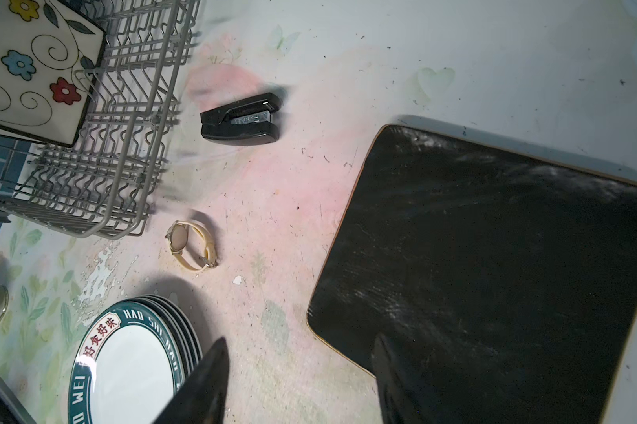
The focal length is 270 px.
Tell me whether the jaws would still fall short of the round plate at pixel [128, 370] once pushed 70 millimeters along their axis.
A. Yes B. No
A. Yes
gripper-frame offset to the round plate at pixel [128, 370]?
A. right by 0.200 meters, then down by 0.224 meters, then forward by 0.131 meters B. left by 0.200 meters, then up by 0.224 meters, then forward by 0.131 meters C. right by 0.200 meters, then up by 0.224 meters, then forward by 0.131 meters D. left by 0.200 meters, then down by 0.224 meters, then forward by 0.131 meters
D. left by 0.200 meters, then down by 0.224 meters, then forward by 0.131 meters
